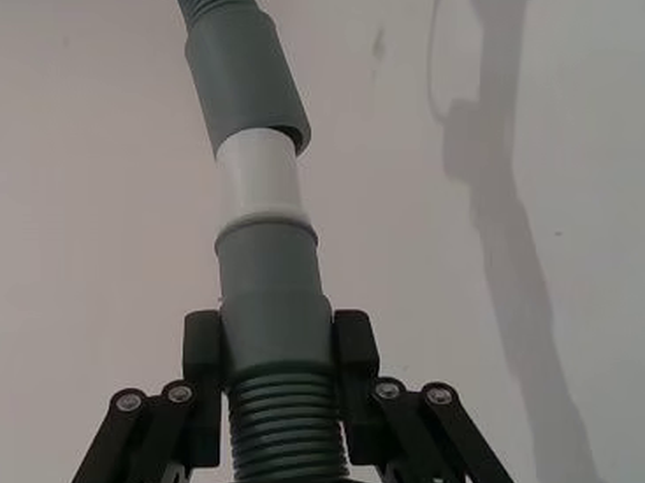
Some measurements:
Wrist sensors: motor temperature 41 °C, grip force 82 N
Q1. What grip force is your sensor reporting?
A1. 82 N

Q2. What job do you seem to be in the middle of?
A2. Joining or separating two hose ends

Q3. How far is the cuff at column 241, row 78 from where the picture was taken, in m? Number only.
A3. 0.179

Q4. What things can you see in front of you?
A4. Grey ribbed hoses with cuffs, a white tube, black gripper fingers, a pale wall and a shadow

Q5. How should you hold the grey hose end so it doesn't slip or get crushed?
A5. Firmly but gently, around its smooth cuff

